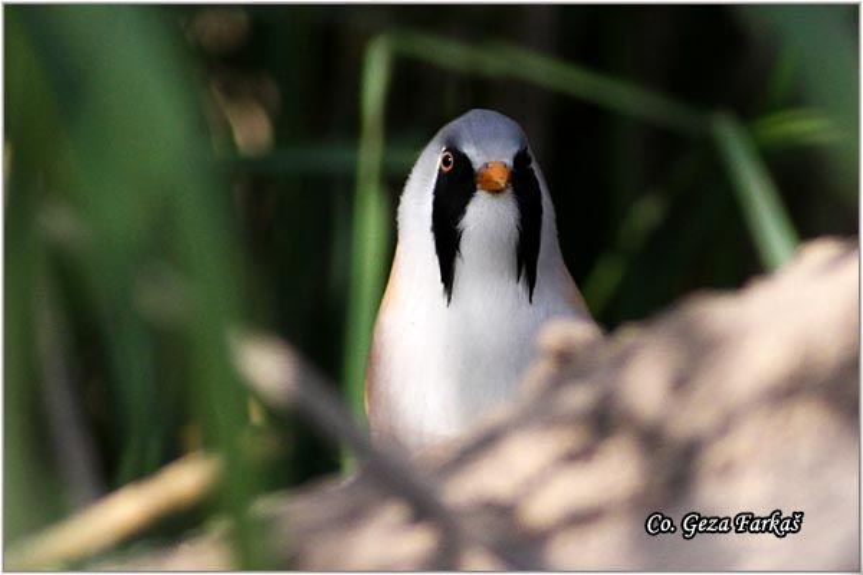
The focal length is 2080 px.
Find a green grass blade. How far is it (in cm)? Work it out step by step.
Location: (367, 224)
Edges: (347, 466), (379, 38)
Size in pixels = √((379 - 347)² + (466 - 38)²) = 429 px
Actual size ≈ 9.3 cm
Distance from the camera = focal length × actual size / size in pixels = 2080 × 9.3 / 429 = 45.1 cm
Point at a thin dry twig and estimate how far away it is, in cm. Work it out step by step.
Location: (120, 515)
Edges: (7, 567), (220, 463)
Size in pixels = √((220 - 7)² + (567 - 463)²) = 237 px
Actual size ≈ 3.7 cm
Distance from the camera = focal length × actual size / size in pixels = 2080 × 3.7 / 237 = 32.5 cm
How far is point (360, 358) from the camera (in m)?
0.450
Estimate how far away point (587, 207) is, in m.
0.557
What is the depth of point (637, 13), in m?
0.549
